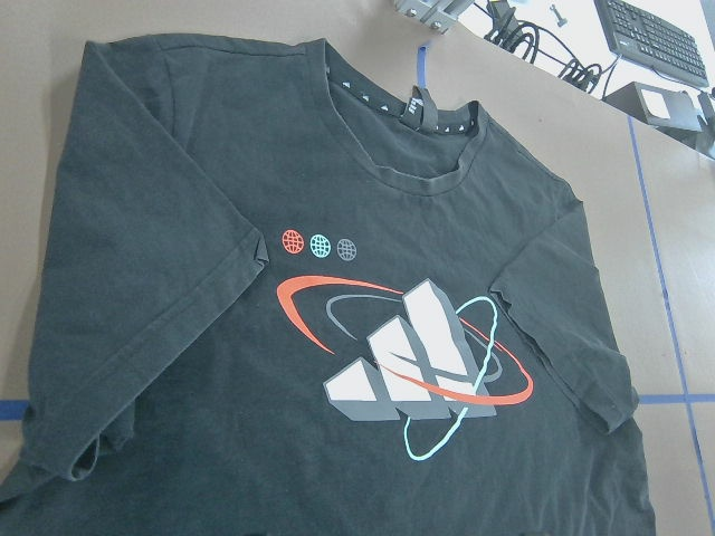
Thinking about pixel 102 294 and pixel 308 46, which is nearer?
pixel 102 294

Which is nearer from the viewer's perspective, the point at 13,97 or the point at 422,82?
the point at 13,97

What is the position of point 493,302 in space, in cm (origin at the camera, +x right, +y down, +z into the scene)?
(12.5, 2.9, 48.2)

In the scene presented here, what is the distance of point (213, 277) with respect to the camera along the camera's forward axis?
33.1cm

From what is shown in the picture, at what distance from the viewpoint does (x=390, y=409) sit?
388 millimetres

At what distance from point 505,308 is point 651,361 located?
10.08 inches

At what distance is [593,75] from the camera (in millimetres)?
800

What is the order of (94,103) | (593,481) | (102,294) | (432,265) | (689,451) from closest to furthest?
(102,294) → (94,103) → (432,265) → (593,481) → (689,451)

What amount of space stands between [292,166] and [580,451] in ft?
1.23

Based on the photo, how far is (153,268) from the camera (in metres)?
0.32

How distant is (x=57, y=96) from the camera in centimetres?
31.3

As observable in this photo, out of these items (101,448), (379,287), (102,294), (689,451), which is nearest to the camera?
(101,448)

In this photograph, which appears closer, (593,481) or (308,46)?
(308,46)

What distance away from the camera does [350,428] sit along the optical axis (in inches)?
14.31

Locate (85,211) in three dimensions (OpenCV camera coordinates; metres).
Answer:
(-0.159, -0.035, 0.303)

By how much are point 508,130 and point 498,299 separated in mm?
206

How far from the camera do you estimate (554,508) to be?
453 mm

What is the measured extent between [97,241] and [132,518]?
0.505ft

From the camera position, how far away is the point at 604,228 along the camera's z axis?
0.63 meters

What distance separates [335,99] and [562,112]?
0.35m

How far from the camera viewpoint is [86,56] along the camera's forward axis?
1.051ft

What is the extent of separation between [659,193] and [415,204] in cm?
48.5

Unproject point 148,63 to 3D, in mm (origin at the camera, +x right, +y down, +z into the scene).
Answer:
(-141, -140, 349)
